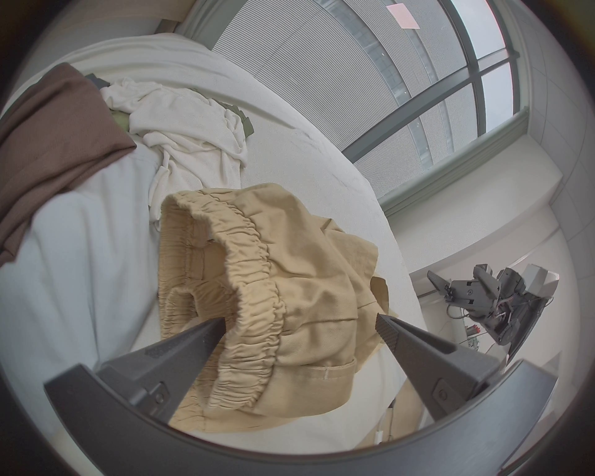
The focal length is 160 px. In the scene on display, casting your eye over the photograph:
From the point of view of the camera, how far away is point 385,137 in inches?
44.03

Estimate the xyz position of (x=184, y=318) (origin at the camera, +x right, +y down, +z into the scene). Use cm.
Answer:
(-8.9, 6.3, 10.3)

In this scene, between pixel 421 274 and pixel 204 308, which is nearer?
pixel 204 308

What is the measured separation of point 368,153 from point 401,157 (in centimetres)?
38.6

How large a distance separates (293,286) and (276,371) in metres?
0.05

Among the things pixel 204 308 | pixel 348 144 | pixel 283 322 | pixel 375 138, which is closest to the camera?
pixel 283 322

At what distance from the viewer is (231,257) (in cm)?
7.3

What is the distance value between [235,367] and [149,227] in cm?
13.0

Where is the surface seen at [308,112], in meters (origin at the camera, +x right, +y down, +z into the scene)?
(0.088, -0.959, 1.035)

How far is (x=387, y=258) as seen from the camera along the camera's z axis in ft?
2.13

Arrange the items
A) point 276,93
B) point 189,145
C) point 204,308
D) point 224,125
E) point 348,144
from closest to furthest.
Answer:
point 204,308 → point 189,145 → point 224,125 → point 276,93 → point 348,144

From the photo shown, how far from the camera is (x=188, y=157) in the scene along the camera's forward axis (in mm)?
141

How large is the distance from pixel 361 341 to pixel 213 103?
1.350 ft

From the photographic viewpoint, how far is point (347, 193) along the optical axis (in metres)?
0.63

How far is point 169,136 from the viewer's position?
0.419ft

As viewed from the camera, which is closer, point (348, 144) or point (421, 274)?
point (348, 144)

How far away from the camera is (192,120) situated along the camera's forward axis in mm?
148

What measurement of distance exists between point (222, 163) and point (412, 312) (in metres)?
0.95

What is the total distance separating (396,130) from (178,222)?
5.241 ft

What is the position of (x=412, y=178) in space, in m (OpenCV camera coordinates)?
(1.285, -0.661, 1.486)

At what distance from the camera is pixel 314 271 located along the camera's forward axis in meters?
0.11

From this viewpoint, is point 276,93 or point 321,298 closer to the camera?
point 321,298

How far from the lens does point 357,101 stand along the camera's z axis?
969 millimetres
